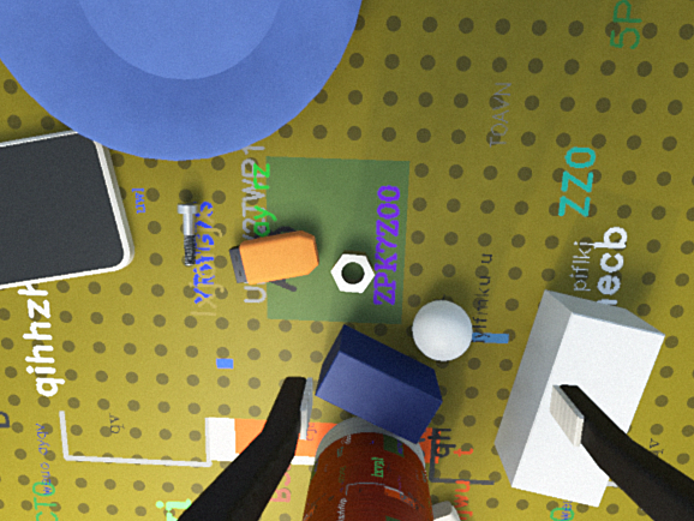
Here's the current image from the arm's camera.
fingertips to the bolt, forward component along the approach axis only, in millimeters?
80 mm.
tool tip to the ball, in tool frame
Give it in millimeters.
Right: 14 mm / up: 0 mm / forward: 55 mm.
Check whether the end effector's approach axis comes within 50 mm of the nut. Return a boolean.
True
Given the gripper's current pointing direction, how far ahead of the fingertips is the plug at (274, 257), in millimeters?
75 mm.
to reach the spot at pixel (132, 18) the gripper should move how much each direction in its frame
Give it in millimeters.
Left: 135 mm / up: 147 mm / forward: 85 mm.
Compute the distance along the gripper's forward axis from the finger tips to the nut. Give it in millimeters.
78 mm.
